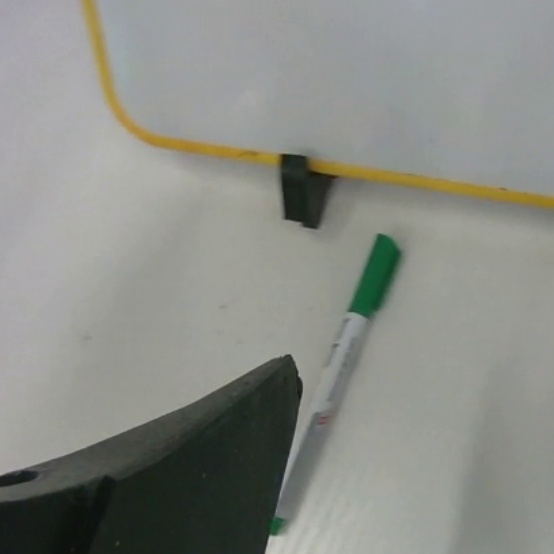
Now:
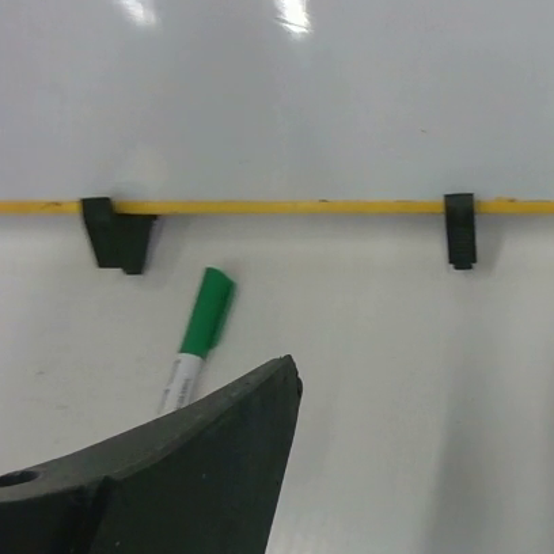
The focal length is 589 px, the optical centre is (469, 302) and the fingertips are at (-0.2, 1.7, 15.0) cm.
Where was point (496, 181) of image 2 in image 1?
out of view
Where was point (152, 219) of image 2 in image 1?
[332, 178]
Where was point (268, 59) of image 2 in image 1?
[470, 46]
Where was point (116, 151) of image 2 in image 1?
[316, 113]
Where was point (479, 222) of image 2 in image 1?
out of view
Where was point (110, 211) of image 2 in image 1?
[305, 168]
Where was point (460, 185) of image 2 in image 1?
out of view
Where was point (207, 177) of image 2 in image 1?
[398, 150]
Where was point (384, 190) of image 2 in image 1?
out of view
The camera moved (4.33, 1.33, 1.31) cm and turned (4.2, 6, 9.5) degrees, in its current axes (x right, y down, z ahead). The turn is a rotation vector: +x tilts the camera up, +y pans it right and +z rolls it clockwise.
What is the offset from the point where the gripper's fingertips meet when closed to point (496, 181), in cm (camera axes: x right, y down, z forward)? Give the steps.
In image 1: out of view, so can't triangulate
Depth by eye ≈ 24.9 cm
Right of the camera = (x − centre x) × depth ÷ focal length = (496 − 469) × 24.9 ÷ 589 = 1.1 cm
Down from the camera = (y − centre y) × depth ÷ focal length = (181 − 302) × 24.9 ÷ 589 = -5.1 cm
From the fingertips = (right, down, depth) − fingertips = (1.1, -5.1, 24.9) − (-0.2, 1.7, 15.0) = (1.3, -6.8, 9.9) cm
Is that point where the fingertips would close? no
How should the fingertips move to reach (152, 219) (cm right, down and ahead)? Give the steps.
In image 1: (332, 178)
Lens distortion: small
With the camera's turn undone = (332, 178) rotated by (-4.2, -6, -9.5) degrees = (252, 249)
Disparity in x = 252 − 152 = 100 px
Pixels from centre = 252 − 469 = -217 px
Depth = (focal length × move right − pixels from centre × move ahead) ÷ disparity = (589 × 4.33 − (-217) × 1.31) ÷ 100 = (2550.37 − (-284.27)) ÷ 100 = 2834.64 ÷ 100 = 28.3 cm
Right of the camera ≈ -15.4 cm
Down from the camera ≈ -4.0 cm
From the fingertips = (right, down, depth) − fingertips = (-15.4, -4.0, 28.3) − (-0.2, 1.7, 15.0) = (-15.2, -5.7, 13.3) cm
Is that point where the fingertips would close? no
